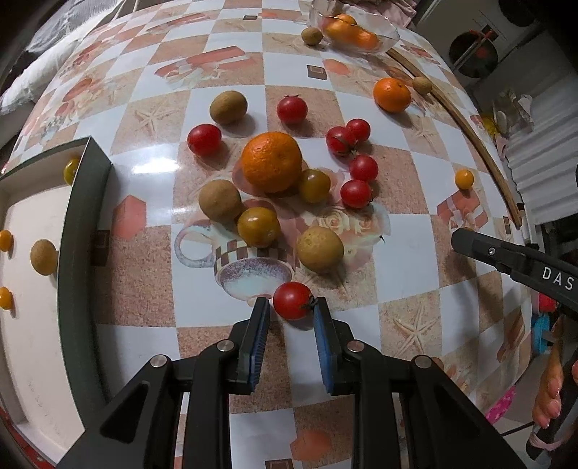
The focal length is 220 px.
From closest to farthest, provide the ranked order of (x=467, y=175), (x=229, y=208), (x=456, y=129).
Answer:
(x=229, y=208), (x=467, y=175), (x=456, y=129)

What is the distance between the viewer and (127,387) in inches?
1.93

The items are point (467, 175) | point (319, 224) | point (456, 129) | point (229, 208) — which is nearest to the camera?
point (229, 208)

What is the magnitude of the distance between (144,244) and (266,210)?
82 mm

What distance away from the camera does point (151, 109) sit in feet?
0.446

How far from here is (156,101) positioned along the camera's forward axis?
13.8cm

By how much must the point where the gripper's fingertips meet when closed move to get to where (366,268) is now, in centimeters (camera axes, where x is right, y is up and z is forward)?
(5.1, 1.9, 1.3)

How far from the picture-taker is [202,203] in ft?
0.378

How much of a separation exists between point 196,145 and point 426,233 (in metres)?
0.183

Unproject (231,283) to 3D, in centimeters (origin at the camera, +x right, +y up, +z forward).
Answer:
(-3.5, -2.2, 12.7)

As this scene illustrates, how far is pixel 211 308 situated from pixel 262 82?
0.189m

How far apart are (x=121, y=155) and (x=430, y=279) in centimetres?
26.3

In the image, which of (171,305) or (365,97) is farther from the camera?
(365,97)

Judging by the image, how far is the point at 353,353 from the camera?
0.242ft

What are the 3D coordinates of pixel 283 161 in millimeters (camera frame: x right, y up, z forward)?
(-4, 46, 115)

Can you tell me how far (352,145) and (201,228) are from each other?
11.6cm

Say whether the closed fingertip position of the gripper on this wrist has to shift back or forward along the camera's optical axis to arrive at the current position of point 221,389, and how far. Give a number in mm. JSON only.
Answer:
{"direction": "back", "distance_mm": 73}

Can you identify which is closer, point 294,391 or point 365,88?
point 294,391

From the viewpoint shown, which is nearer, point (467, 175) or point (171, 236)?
point (171, 236)

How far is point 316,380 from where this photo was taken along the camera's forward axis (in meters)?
0.124

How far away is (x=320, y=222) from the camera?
14.3cm

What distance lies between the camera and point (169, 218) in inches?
4.95

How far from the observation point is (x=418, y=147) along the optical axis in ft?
0.586

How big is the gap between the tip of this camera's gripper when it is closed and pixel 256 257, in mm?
35

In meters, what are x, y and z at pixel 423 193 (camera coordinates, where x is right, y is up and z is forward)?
(0.116, 0.047, 0.167)

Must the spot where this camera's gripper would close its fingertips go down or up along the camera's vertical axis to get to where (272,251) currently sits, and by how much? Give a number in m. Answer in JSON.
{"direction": "up", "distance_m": 0.031}

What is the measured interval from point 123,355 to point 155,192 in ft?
0.369
